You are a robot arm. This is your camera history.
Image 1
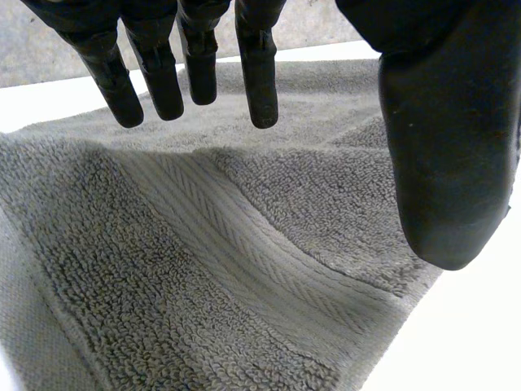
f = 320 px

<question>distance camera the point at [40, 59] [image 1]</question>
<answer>The camera is separated from the point at [40, 59] by 56.8 centimeters.</answer>
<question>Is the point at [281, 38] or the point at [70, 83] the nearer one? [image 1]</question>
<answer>Looking at the point at [281, 38] and the point at [70, 83], the camera sits closer to the point at [70, 83].</answer>
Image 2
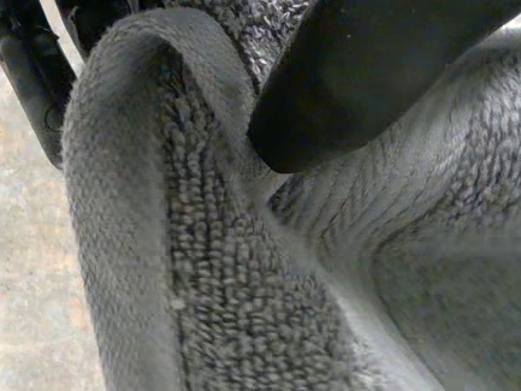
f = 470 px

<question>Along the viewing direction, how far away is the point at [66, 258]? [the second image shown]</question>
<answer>The depth at the point at [66, 258] is 64.7 centimeters.</answer>
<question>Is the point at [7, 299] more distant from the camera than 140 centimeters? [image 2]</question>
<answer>no</answer>
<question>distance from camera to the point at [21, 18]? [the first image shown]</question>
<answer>The estimated depth of the point at [21, 18] from the camera is 53.2 centimeters.</answer>
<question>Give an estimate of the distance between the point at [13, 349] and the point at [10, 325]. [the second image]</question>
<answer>The point at [13, 349] and the point at [10, 325] sit about 3.4 centimeters from each other.</answer>
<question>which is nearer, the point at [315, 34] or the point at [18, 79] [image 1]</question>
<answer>Between the point at [315, 34] and the point at [18, 79], the one that comes first in depth is the point at [18, 79].</answer>
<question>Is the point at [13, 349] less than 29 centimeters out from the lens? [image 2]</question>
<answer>no</answer>
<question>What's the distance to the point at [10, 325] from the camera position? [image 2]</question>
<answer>The range from the camera to the point at [10, 325] is 62.5 centimeters.</answer>
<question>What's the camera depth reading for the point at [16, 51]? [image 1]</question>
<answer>The range from the camera to the point at [16, 51] is 54.6 centimeters.</answer>
